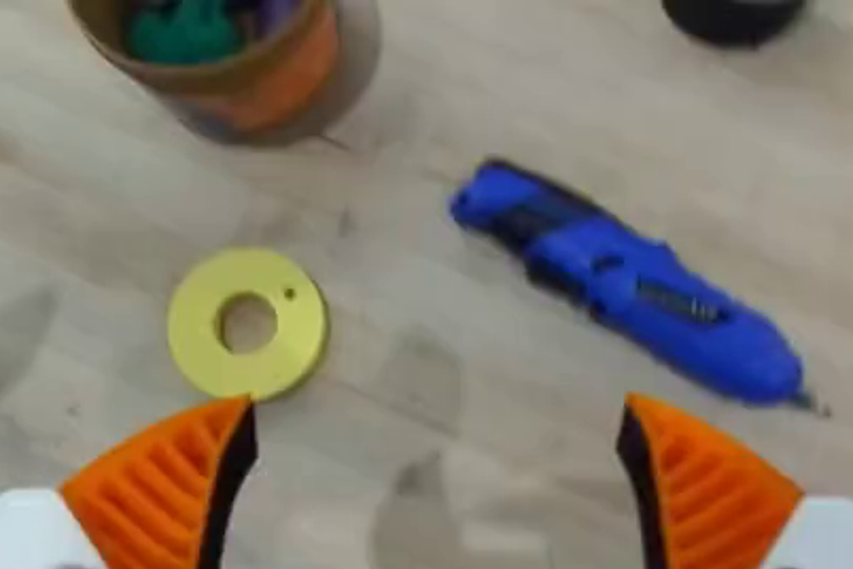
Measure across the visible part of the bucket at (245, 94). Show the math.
Physical size ≈ 12.2 cm
Edges: (119, 69), (334, 69)
Size in the image = 334 − 119 = 215 px
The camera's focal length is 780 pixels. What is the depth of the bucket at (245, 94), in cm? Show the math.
Distance from the camera = focal length × physical size / size in the image = 780 × 12.2 / 215 = 44.3 cm
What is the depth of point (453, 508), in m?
0.439
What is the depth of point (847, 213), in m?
0.453
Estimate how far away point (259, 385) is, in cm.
43.9
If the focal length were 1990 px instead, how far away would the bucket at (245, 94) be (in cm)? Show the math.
Distance from the camera = focal length × physical size / size in the image = 1990 × 12.2 / 215 = 112.9 cm
